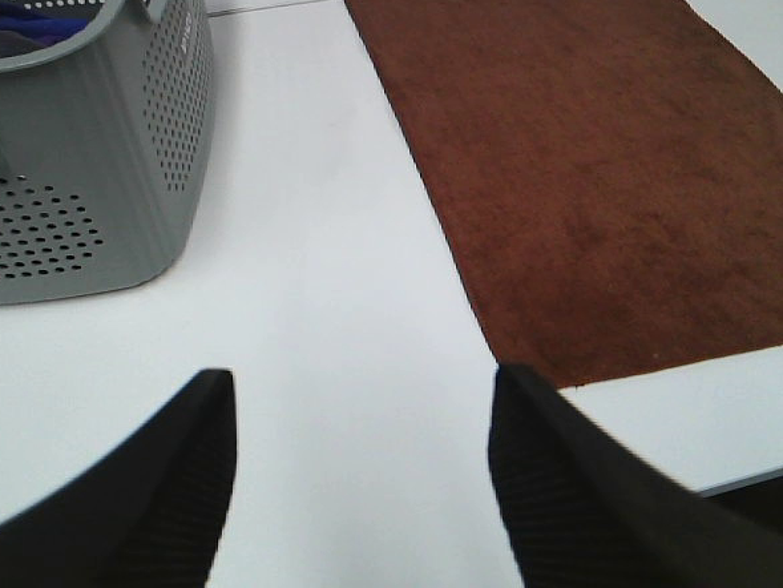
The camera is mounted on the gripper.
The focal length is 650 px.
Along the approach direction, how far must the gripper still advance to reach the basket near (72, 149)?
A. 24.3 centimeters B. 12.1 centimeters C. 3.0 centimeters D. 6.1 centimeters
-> A.
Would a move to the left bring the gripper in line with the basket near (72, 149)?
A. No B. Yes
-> B.
